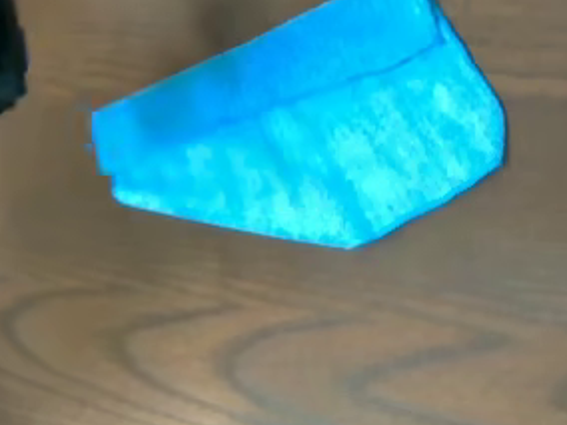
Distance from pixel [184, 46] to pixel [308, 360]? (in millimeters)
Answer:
Approx. 317 millimeters.
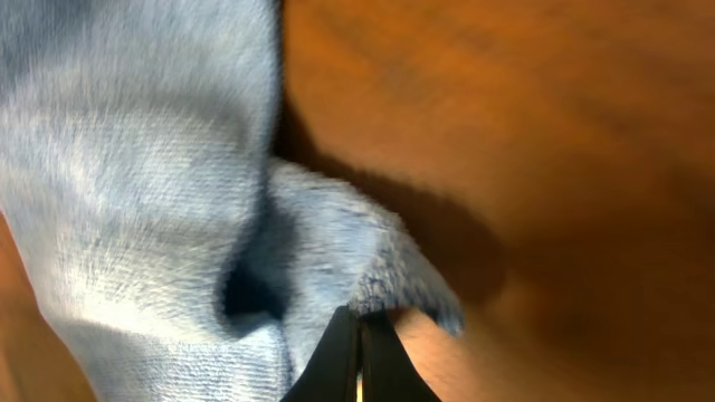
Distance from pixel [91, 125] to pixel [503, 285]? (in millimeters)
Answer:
Approx. 154 millimeters.
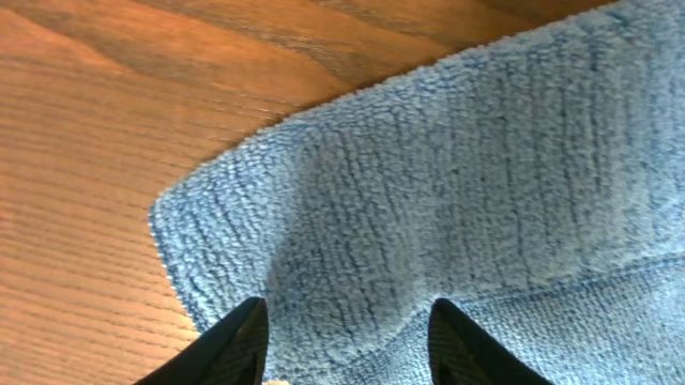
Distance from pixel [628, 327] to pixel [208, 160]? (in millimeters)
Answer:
Approx. 139 millimeters.
